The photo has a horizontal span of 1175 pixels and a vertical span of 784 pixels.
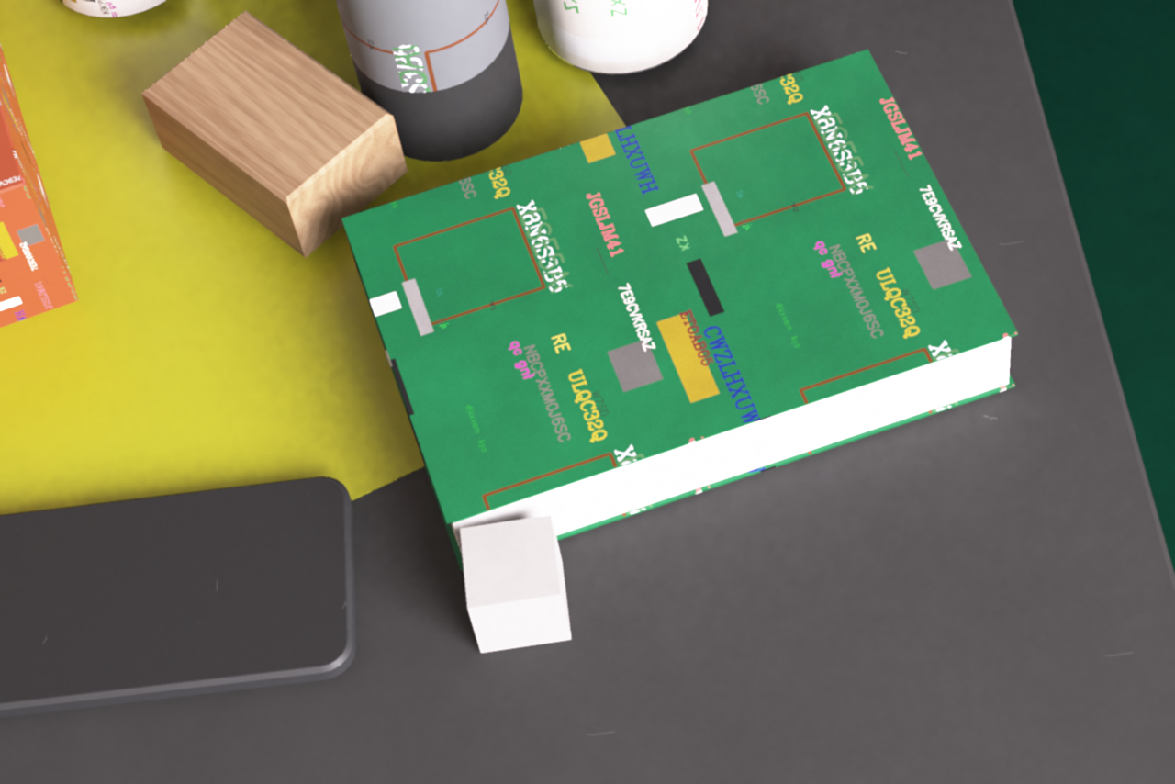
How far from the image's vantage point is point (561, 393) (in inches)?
33.93

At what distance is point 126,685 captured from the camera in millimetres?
844

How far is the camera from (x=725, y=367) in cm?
86.0

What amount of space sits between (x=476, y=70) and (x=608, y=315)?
0.381 ft

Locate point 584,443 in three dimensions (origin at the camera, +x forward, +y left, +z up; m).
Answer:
(0.849, 0.001, -0.017)

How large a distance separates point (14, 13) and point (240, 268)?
0.171m

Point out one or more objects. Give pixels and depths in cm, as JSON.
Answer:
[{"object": "book", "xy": [678, 303], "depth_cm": 87.7}]

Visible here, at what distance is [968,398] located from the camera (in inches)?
34.64

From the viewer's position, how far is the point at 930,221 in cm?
88.5

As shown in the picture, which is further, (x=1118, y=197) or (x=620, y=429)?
(x=1118, y=197)

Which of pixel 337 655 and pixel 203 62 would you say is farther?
pixel 203 62

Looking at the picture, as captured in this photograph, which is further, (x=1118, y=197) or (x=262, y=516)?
(x=1118, y=197)

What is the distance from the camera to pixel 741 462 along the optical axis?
868 mm

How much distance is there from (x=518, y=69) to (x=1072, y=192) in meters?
0.940

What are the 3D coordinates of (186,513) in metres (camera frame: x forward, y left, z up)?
(0.880, 0.137, -0.042)

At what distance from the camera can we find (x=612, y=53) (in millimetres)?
965

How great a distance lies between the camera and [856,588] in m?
0.845

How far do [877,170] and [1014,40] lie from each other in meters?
0.106
